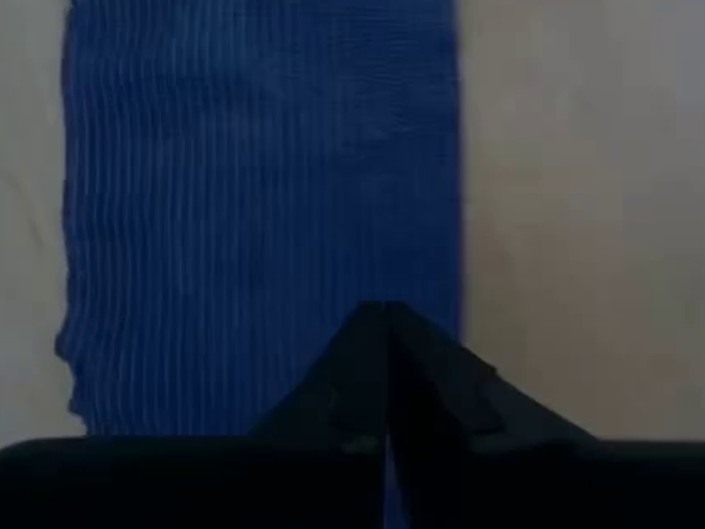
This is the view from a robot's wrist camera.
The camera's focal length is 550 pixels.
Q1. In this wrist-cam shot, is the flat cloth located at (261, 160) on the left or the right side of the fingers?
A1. left

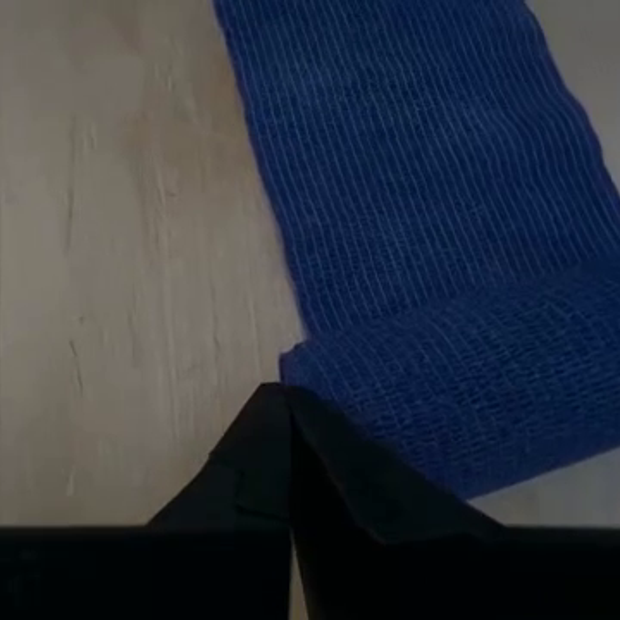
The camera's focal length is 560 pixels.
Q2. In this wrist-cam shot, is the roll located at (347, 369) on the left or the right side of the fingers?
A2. right

